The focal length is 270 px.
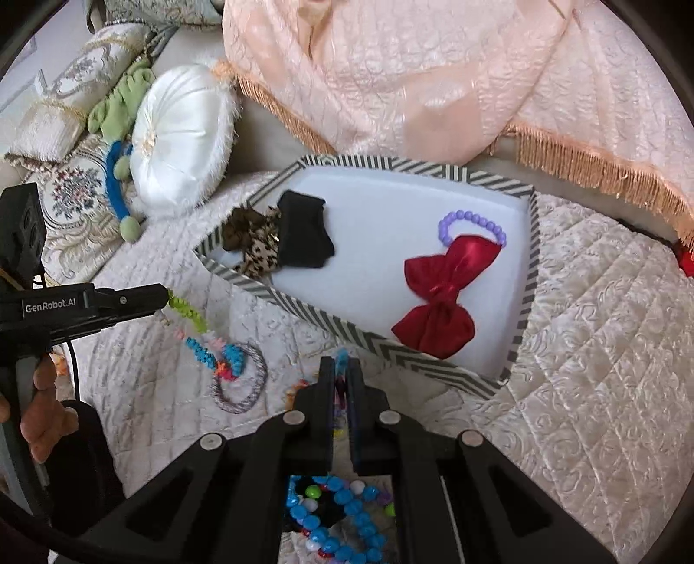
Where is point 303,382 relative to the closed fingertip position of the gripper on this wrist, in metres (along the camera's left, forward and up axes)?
(0.024, 0.059, -0.027)

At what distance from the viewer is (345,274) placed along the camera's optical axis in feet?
0.796

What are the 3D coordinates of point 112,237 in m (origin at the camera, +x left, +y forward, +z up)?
(0.580, 0.498, 0.153)

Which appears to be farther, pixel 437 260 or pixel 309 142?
pixel 309 142

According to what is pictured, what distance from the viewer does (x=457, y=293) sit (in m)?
0.176

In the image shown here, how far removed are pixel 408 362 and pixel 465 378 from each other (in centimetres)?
3.9

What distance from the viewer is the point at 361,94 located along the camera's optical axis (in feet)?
0.987

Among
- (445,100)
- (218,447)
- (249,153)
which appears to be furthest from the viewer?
(249,153)

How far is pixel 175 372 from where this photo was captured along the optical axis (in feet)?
0.728

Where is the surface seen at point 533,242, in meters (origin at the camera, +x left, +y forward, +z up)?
(-0.170, 0.179, 0.047)

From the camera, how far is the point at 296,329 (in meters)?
0.222

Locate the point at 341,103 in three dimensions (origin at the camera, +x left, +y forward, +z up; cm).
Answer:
(-0.9, 30.9, 27.7)

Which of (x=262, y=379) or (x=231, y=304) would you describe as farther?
(x=231, y=304)

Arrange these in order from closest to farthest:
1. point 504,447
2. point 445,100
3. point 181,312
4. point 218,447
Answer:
point 218,447, point 504,447, point 181,312, point 445,100

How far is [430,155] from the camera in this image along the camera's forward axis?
28.9 cm

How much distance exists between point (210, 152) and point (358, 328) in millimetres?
434

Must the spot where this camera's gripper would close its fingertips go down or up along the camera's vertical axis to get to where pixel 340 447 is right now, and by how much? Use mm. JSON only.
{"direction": "down", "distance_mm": 61}

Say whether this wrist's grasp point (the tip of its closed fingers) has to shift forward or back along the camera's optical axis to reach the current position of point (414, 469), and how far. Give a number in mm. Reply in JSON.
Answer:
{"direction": "back", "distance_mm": 75}

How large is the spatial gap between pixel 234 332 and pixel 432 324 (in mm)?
174

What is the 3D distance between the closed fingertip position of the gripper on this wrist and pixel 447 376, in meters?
0.069

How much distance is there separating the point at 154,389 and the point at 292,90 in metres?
0.457

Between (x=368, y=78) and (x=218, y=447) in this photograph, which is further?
(x=368, y=78)

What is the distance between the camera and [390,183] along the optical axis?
1.048 ft

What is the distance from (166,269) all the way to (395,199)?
1.142 ft

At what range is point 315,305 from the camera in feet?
0.757

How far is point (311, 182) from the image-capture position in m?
0.373

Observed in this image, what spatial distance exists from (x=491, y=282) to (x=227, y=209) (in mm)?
416
